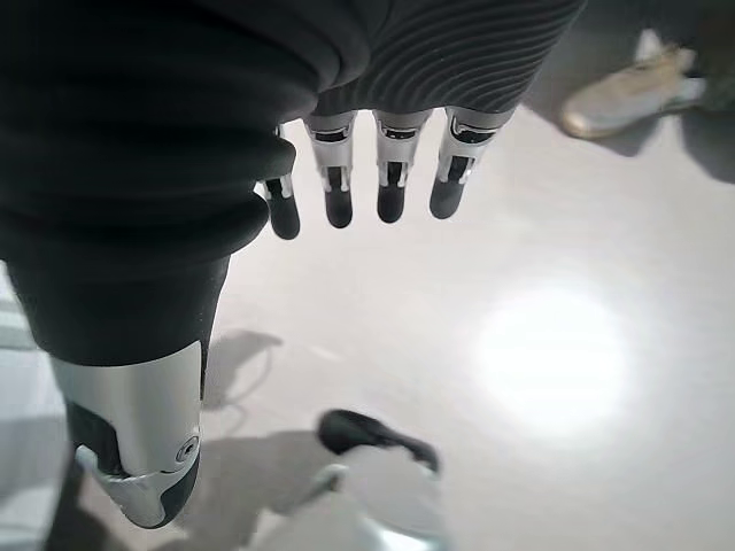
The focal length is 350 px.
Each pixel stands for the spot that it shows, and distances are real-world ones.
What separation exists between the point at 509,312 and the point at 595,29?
504 mm

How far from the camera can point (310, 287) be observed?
589mm

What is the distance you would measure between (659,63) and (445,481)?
0.668m

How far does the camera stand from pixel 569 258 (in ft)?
1.781

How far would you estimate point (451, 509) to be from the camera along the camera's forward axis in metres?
0.509

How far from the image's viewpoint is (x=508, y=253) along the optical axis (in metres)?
0.555

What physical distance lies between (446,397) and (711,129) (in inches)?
23.32

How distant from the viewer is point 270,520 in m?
0.544

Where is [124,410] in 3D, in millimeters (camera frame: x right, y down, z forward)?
(-42, 23, 62)

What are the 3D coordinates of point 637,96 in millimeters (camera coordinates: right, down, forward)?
(399, -266, 515)

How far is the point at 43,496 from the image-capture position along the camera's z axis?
0.465m

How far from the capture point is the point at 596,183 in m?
0.557

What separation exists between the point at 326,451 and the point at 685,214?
0.657 meters

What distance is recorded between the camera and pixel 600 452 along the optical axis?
49.0 centimetres

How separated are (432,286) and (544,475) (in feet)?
1.003

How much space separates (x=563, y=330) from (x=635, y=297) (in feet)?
0.378

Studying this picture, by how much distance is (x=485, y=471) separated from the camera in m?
0.506

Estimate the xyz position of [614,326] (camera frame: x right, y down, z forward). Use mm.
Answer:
(365, 70, 518)
